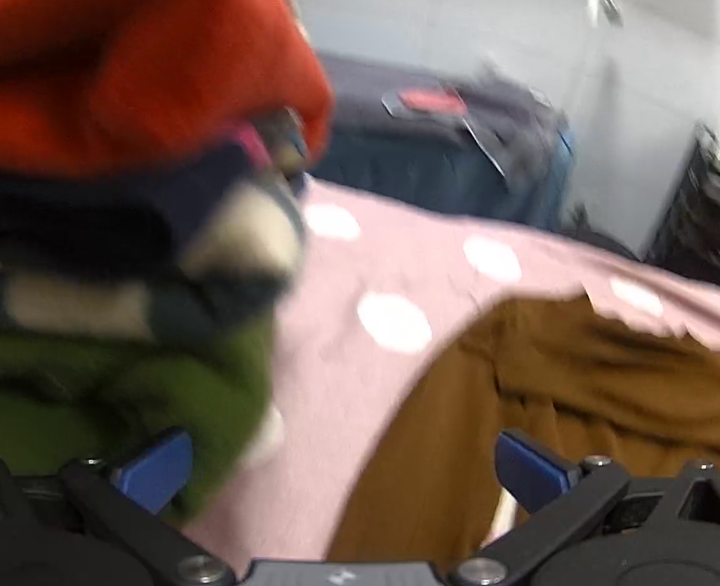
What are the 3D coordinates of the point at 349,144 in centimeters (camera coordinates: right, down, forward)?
(-2.1, -33.9, 105.4)

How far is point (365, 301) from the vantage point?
458 millimetres

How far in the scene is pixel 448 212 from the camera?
1023 millimetres

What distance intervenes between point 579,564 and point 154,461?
0.10 metres

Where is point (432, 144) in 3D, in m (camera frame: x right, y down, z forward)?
(0.153, -0.312, 0.963)

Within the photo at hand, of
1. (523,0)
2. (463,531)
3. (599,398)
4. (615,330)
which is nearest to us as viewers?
(463,531)

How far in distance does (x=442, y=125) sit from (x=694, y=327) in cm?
63.4

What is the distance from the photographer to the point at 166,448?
0.11 meters

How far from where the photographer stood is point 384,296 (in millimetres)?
469

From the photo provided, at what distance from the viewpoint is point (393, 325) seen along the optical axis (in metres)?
0.44

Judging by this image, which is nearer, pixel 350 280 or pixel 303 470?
pixel 303 470

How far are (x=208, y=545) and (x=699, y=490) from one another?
0.815 feet

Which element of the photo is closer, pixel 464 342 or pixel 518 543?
pixel 518 543

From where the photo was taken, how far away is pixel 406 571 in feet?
0.20

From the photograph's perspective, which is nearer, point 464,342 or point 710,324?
point 464,342

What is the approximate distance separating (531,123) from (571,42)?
0.58 metres

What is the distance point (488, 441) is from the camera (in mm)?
333

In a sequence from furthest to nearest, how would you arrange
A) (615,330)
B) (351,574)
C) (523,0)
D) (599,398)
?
1. (523,0)
2. (615,330)
3. (599,398)
4. (351,574)

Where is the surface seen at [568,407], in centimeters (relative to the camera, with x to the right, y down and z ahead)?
(17.0, 9.0, 35.4)

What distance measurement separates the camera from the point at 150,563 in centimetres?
5.8

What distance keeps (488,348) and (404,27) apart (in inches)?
58.76

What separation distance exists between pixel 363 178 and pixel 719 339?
32.16 inches

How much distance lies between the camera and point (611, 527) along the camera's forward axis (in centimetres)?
7.9
